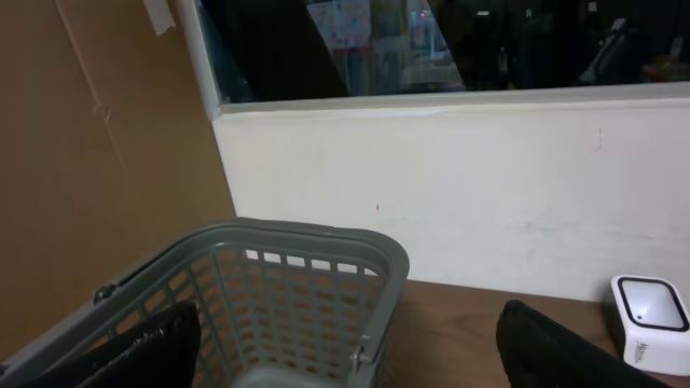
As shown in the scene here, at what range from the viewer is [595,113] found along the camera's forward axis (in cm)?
51.3

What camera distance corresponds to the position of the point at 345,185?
687mm

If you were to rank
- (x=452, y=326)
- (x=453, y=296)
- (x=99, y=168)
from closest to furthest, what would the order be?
(x=99, y=168)
(x=452, y=326)
(x=453, y=296)

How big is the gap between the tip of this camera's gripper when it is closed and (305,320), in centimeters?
40.5

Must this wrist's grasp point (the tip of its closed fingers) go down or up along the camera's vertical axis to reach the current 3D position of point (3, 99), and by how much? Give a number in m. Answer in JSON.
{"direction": "up", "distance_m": 0.145}

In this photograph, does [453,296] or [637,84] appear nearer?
[637,84]

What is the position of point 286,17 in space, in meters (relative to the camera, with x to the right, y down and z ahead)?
(-0.115, -0.331, 0.652)

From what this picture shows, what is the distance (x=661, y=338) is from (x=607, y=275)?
0.138 m

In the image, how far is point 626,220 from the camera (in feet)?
1.823

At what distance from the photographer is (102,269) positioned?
520 mm

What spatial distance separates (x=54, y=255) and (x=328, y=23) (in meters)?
0.558

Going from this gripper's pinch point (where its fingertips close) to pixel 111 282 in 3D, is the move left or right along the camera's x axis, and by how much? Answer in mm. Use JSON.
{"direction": "left", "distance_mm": 242}

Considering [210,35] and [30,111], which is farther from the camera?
[210,35]

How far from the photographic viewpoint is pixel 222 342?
483 millimetres

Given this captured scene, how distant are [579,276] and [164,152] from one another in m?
0.766

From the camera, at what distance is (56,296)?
1.522 feet

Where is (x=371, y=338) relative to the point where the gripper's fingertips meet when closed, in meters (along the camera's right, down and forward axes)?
(0.018, 0.073, 0.163)

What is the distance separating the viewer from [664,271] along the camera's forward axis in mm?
570

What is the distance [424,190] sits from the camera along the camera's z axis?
2.103ft

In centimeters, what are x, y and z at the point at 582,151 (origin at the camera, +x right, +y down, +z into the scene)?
(36.4, -6.7, 53.7)

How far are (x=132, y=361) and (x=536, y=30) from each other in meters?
0.660

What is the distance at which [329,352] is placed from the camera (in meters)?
0.464

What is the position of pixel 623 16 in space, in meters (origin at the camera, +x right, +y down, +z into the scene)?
(0.409, -0.264, 0.514)

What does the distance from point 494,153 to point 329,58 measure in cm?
34.5

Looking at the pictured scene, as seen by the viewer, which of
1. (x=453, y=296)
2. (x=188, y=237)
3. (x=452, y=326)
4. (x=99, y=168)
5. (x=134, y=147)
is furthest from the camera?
(x=453, y=296)

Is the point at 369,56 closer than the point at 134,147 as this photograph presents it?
No
